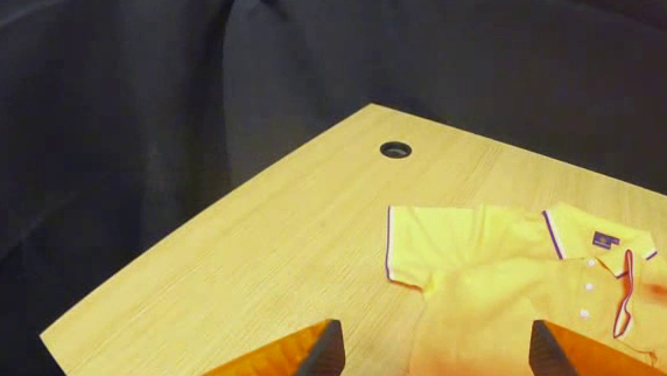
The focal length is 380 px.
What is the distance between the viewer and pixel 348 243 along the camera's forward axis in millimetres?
483

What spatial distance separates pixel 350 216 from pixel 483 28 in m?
0.423

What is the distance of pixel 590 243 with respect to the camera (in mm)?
409

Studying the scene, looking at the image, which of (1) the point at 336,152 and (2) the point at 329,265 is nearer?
(2) the point at 329,265

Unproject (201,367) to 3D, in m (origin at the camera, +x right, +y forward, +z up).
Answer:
(-0.158, 0.347, -0.215)

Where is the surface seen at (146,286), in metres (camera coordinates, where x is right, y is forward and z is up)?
(-0.260, 0.442, -0.146)

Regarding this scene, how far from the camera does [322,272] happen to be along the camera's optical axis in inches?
17.58

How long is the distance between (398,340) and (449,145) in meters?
0.435

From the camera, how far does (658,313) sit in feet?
0.950

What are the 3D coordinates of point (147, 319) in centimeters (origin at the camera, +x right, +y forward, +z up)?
(-24.4, 40.0, -18.0)

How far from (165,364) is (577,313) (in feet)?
1.547

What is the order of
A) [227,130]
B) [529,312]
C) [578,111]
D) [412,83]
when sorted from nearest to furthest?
[529,312]
[578,111]
[412,83]
[227,130]

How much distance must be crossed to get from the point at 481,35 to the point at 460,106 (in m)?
0.170

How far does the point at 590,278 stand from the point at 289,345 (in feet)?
1.326

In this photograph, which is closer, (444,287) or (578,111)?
(444,287)

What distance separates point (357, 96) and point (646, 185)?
0.637m

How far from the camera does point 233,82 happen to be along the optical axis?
87.8 cm

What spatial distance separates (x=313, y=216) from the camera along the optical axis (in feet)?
1.750

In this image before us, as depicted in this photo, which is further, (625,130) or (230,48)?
(230,48)

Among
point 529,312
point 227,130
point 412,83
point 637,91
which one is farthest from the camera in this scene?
point 227,130

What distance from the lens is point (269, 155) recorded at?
96.9 cm

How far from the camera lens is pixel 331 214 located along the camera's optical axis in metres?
0.534

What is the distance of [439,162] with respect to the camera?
0.619m
